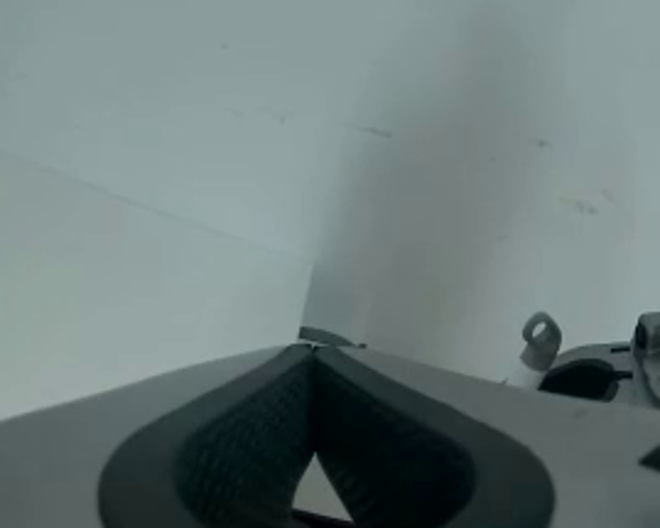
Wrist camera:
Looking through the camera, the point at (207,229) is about 633 mm away.
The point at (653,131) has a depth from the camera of 530 mm.
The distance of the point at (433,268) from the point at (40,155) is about 789 mm.
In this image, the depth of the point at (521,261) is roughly 635 mm.
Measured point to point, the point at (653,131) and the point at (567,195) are 218 mm apart.
